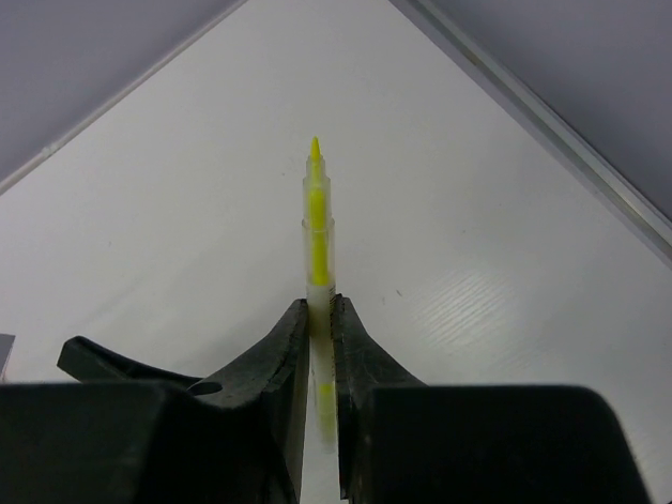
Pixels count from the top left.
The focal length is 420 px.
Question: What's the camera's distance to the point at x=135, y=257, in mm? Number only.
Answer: 504

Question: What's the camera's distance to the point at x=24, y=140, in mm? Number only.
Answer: 595

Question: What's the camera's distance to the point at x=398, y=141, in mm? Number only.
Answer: 459

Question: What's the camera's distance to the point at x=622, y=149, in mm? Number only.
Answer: 386

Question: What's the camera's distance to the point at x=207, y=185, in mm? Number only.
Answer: 510

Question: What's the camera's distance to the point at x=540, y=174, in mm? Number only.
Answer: 407

